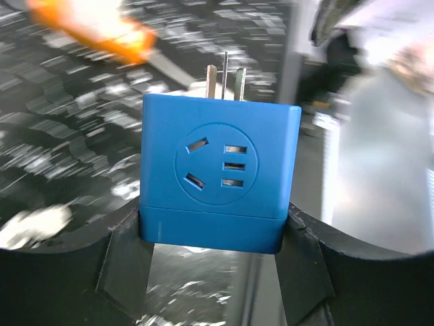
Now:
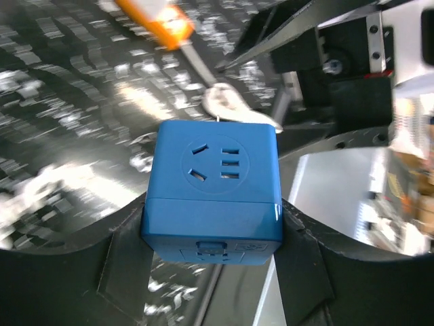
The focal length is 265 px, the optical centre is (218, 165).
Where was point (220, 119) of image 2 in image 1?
hidden
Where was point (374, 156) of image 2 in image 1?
[432, 112]
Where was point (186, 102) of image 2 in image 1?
hidden
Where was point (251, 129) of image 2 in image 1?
moved
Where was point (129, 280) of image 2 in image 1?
on the gripper
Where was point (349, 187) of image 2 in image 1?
[407, 156]
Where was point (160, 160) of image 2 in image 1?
moved
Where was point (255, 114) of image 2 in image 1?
hidden
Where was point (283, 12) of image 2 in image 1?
out of view
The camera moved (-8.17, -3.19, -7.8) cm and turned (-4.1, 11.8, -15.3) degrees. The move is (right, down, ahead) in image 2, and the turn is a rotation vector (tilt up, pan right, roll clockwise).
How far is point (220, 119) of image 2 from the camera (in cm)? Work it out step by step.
Same point in image 1: hidden, so can't triangulate
Depth ≈ 51.9 cm
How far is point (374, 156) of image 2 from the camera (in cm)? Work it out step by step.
Same point in image 1: (432, 112)
Lens distortion: small
Without the rotation = (432, 112) rotated by (4.1, -11.8, 15.3) degrees = (363, 145)
Shift in x = 363 - 374 = -11 px
Pixels from centre = 363 - 218 = 145 px
Depth = (focal length · move right - pixels from centre · move ahead) / shift = (265 · (-8.17) - 145 · (-7.8)) / (-11) = (-2165.05 - (-1131)) / (-11) = -1034.05 / (-11) = 94.0 cm
